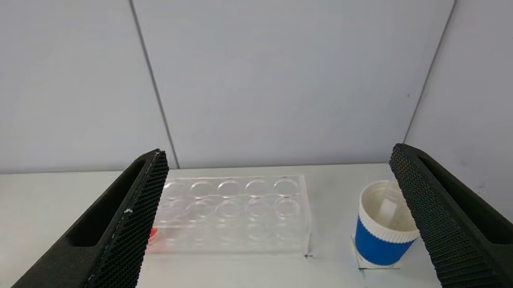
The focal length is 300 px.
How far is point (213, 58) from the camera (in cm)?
40.7
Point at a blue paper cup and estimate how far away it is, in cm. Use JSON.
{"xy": [384, 238], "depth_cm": 32.1}
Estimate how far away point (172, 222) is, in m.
0.41
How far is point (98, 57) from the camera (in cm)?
40.3
